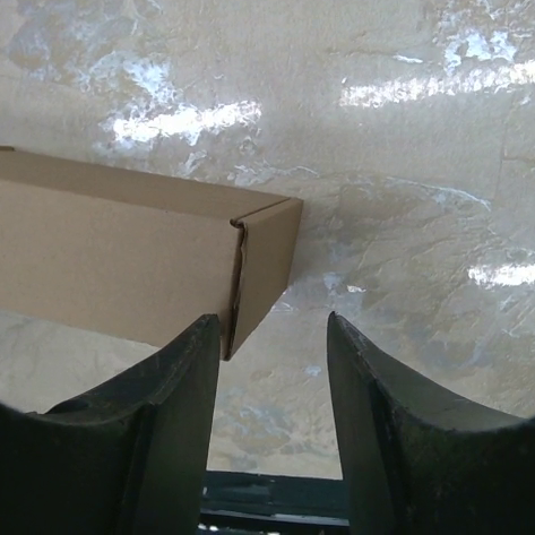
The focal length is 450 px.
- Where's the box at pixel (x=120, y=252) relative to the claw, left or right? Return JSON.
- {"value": "left"}
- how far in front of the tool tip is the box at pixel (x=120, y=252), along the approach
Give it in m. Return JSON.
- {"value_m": 0.023}
